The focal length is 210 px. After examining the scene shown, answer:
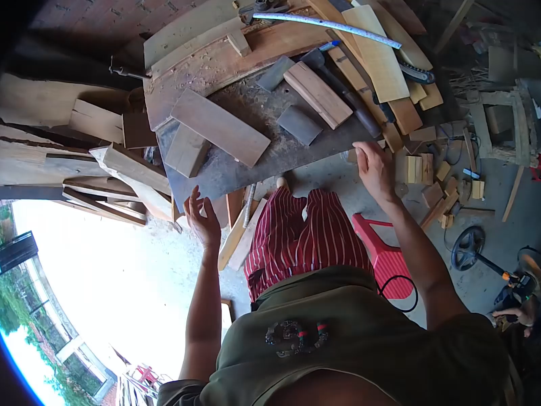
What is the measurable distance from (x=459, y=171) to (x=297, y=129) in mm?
1360

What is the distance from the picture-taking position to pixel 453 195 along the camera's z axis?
1032 millimetres

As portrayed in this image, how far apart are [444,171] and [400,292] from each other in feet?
2.785

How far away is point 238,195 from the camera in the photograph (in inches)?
49.63

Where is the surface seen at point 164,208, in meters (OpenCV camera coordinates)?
(-0.632, 0.028, 1.125)

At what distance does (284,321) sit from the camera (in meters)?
0.202

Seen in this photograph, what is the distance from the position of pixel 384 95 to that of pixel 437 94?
0.191 meters

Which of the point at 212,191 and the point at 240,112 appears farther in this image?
the point at 212,191

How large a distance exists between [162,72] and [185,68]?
90 mm

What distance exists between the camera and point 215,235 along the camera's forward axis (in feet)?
1.529

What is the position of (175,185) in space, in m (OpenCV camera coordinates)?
(-0.292, -0.052, 0.589)

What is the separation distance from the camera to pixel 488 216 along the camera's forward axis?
103.5cm

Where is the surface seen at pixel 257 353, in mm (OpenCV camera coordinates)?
(-18, 159, 179)

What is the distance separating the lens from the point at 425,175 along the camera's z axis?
3.350 feet

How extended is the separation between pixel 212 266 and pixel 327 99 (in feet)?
1.478

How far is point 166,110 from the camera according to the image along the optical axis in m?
0.529

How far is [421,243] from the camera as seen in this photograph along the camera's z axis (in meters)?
0.304

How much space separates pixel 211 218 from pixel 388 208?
1.250 feet

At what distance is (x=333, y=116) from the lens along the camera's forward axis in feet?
1.373
